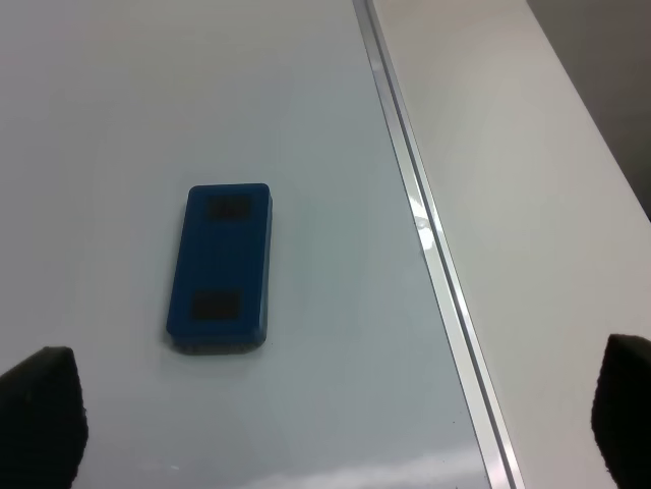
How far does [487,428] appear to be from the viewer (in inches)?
13.67

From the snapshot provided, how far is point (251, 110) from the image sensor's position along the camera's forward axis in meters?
0.517

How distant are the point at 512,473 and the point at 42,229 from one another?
1.167ft

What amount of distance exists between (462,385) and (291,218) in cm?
16.9

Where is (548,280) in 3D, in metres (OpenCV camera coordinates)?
(0.148, 0.021, 0.406)

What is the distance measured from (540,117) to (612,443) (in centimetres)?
43.3

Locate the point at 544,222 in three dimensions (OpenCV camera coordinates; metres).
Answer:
(0.157, -0.018, 0.436)

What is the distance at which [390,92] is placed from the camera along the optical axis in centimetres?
52.3

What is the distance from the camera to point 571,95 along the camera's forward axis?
20.37 inches

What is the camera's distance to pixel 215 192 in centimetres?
42.4

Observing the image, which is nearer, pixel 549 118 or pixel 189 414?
pixel 189 414

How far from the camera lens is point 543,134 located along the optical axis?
490mm

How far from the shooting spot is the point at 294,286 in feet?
1.347

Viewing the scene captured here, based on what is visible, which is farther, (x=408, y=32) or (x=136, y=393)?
(x=408, y=32)

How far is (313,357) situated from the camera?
0.379m

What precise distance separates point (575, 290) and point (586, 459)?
111 mm

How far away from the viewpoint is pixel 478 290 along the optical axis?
404mm

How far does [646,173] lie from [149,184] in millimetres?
927

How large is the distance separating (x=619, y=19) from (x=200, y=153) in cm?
59.9

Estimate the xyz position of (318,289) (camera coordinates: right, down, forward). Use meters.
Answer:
(-0.003, 0.028, 0.409)
